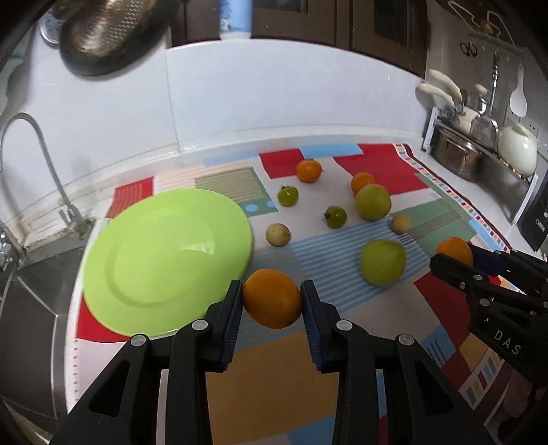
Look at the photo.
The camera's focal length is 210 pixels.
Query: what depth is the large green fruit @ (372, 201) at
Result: ~24.8 centimeters.
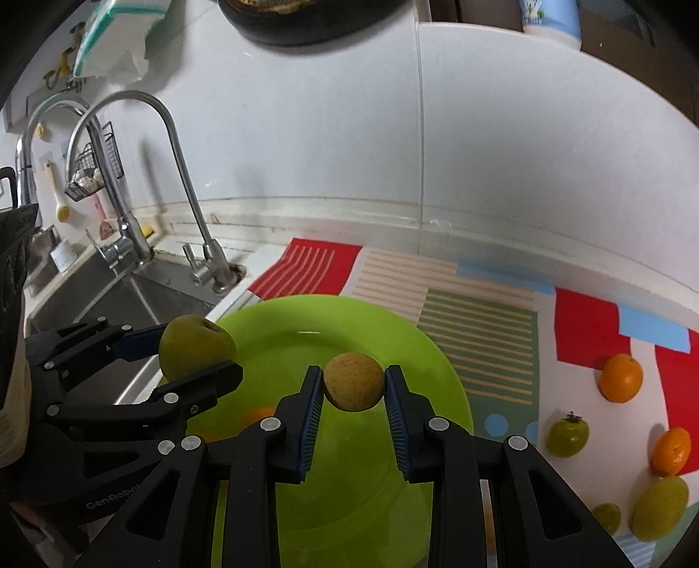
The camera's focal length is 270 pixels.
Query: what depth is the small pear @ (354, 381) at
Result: ~10.5 centimeters.
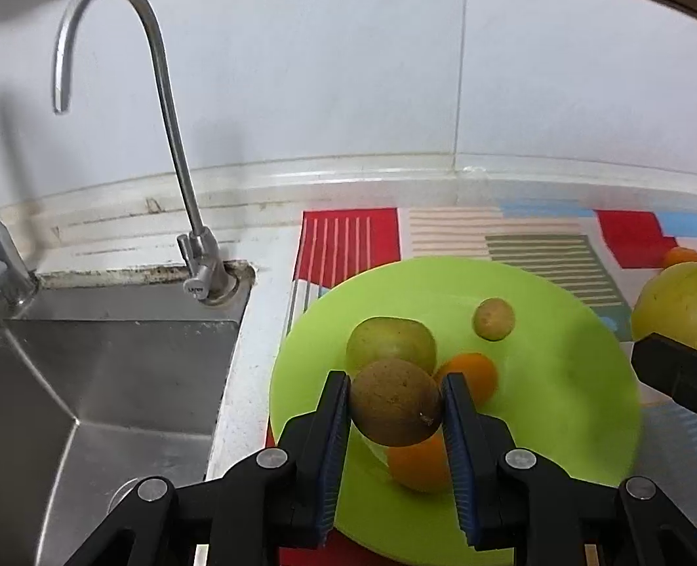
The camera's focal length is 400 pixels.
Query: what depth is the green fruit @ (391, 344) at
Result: ~20.5 centimeters.
